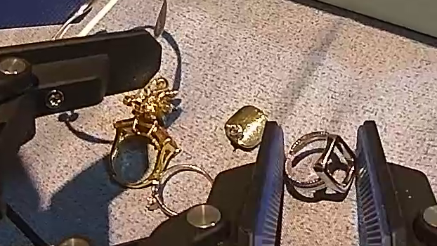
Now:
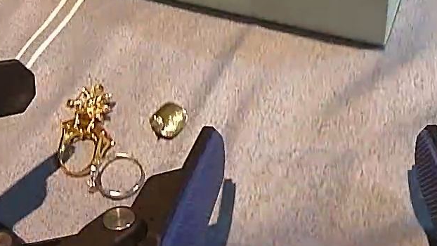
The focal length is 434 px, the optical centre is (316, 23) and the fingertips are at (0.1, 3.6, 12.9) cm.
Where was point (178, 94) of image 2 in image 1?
[258, 96]
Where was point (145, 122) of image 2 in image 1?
[218, 128]
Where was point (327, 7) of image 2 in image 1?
[432, 5]
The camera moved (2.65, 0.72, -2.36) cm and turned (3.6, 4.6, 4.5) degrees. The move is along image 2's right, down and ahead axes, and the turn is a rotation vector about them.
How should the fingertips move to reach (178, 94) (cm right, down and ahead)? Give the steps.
Same point in image 1: (258, 96)
Lens distortion: too large to triangulate
Depth by eye ≈ 16.6 cm
Right of the camera ≈ -5.5 cm
Down from the camera ≈ 2.8 cm
From the fingertips = (right, down, depth) − fingertips = (-5.5, 2.8, 16.6) − (0.1, 3.6, 12.9) = (-5.6, -0.8, 3.7) cm
Between the fingers? no
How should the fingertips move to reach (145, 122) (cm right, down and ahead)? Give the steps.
Same point in image 1: (218, 128)
Lens distortion: too large to triangulate
Depth by eye ≈ 15.8 cm
Right of the camera ≈ -6.7 cm
Down from the camera ≈ 3.9 cm
From the fingertips = (right, down, depth) − fingertips = (-6.7, 3.9, 15.8) − (0.1, 3.6, 12.9) = (-6.8, 0.3, 2.9) cm
Between the fingers? no
